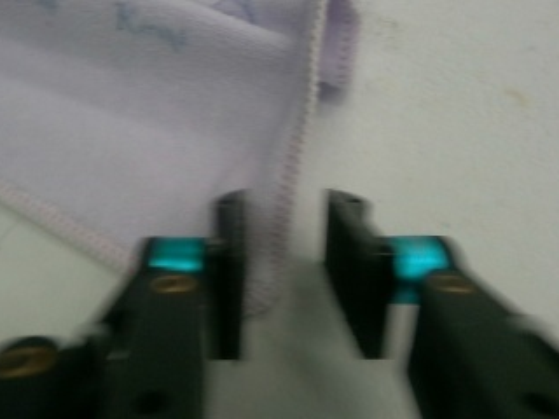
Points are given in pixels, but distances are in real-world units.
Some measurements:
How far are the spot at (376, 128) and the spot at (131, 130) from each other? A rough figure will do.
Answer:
9 centimeters
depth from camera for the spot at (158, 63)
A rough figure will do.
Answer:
13 centimeters
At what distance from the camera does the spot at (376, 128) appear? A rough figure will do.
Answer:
14 centimeters
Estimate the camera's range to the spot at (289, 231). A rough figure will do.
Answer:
10 centimeters
